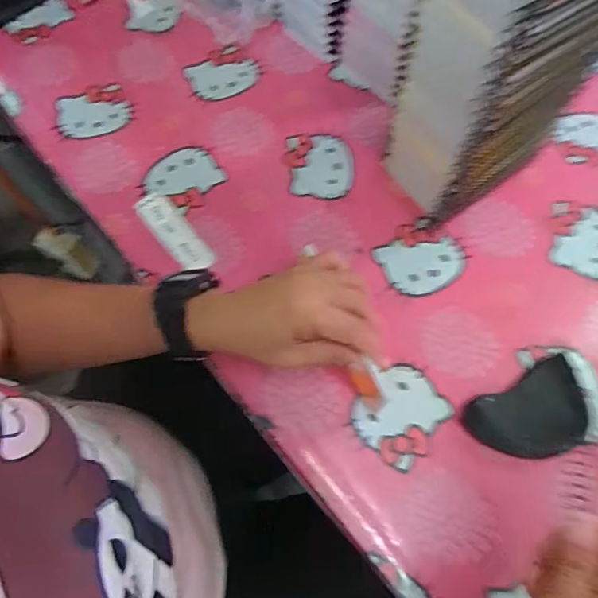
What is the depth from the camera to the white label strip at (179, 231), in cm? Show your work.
Edges: (147, 193), (208, 269)
Actual size across the line of sight ≈ 9.8 cm
Size in the image = √((208 − 147)² + (269 − 193)²) = 97 px
Focal length ≈ 450 px
Distance = focal length × actual size / size in the image = 450 × 9.8 / 97 = 45.5 cm
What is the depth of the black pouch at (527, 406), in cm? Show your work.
Edges: (470, 434), (584, 390)
Actual size across the line of sight ≈ 10.2 cm
Size in the image = √((584 − 470)² + (434 − 390)²) = 122 px
Distance = focal length × actual size / size in the image = 450 × 10.2 / 122 = 37.6 cm
